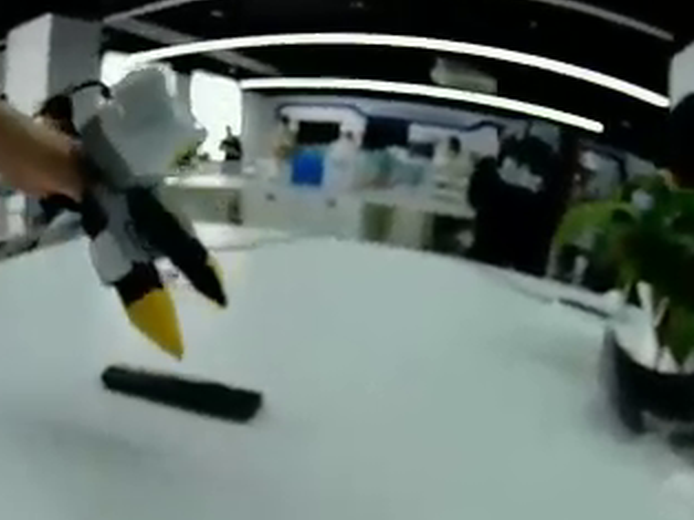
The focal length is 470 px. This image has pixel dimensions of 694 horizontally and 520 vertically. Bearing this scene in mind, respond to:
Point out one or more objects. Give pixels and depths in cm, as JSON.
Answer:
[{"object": "remote", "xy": [182, 394], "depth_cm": 35.4}]

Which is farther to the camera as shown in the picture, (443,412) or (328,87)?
(328,87)

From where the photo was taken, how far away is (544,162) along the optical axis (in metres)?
2.014

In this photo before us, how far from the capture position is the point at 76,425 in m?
0.303

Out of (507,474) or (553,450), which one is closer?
(507,474)

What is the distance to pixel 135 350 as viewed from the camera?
44.8cm

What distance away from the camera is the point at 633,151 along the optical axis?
14.366ft

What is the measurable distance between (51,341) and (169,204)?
0.246m

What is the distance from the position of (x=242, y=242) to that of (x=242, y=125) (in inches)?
184.82

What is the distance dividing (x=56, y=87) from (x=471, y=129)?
4.057m

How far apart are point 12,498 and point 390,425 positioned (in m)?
0.292

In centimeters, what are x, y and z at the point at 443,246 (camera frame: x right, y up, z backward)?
(88.8, 14.9, -431.6)

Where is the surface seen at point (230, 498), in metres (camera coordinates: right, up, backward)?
(-0.071, -0.145, -0.253)

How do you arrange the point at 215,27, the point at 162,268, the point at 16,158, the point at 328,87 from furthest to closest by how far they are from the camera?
the point at 328,87 → the point at 215,27 → the point at 162,268 → the point at 16,158

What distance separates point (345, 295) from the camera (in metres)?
0.713

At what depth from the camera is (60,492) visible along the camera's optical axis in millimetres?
229

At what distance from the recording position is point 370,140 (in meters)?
5.175

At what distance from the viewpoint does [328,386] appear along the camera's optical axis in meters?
0.416
